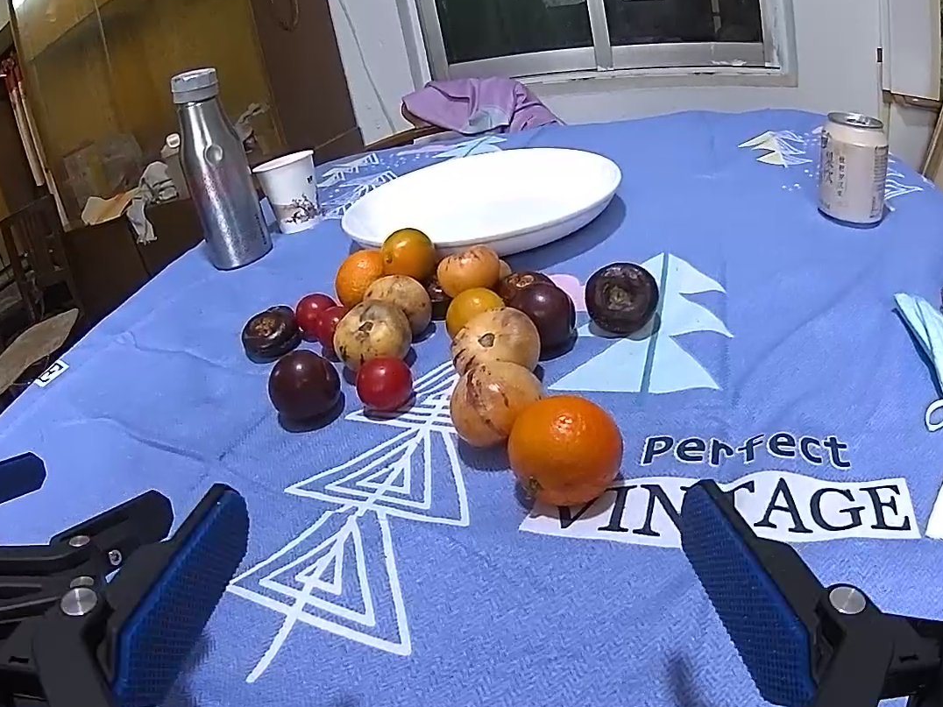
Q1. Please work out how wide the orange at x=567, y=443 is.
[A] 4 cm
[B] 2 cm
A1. [A]

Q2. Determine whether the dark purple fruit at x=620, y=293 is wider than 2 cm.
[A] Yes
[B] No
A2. [A]

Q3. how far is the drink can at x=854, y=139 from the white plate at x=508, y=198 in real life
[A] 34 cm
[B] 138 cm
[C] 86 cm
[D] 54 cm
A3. [A]

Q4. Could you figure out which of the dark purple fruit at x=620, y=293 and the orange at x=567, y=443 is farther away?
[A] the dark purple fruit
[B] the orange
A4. [A]

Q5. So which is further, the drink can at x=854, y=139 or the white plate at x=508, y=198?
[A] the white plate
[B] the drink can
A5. [A]

